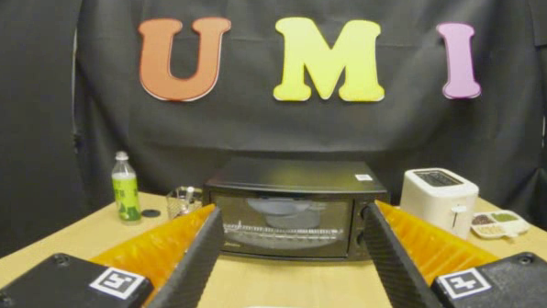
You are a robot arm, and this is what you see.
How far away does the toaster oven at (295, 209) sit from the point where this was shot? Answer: 20.7 in
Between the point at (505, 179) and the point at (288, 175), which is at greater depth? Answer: the point at (505, 179)
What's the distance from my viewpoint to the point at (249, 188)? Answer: 20.8 in
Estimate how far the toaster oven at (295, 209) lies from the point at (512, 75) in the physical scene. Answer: 39.6 in
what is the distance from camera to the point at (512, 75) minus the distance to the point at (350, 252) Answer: 11.8 in
